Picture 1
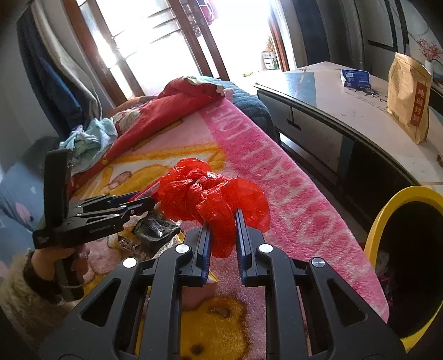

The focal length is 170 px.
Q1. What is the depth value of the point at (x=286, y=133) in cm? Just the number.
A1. 86.2

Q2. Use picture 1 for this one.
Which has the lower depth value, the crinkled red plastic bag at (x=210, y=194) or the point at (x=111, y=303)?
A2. point at (x=111, y=303)

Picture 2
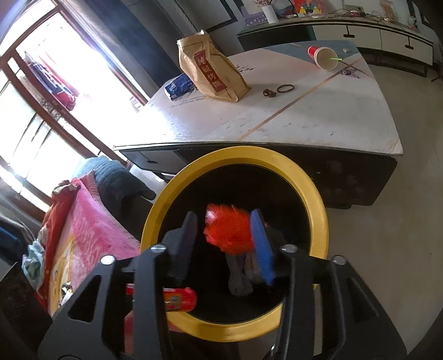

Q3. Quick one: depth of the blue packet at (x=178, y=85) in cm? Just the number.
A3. 76.3

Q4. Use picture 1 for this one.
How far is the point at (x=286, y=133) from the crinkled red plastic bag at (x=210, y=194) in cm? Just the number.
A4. 86.9

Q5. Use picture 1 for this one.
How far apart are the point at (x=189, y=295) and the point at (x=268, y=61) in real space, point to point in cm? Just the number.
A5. 305.2

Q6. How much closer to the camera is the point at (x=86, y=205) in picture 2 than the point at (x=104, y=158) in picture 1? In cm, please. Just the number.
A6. 6.0

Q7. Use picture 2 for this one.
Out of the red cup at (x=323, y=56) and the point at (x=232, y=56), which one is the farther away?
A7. point at (x=232, y=56)

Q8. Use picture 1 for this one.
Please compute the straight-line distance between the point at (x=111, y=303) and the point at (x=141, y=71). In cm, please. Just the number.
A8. 165.8

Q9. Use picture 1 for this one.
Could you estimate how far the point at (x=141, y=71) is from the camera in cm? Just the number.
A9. 119.9

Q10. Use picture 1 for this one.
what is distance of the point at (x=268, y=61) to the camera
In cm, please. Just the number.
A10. 228.3

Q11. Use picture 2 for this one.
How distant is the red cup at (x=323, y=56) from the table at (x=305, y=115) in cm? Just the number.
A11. 25.5

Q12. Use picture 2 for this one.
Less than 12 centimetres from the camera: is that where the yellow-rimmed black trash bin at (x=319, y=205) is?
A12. no

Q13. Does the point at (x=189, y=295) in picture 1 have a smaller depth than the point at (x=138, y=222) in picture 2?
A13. yes

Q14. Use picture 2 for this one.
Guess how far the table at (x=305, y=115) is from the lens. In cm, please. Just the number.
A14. 33.6

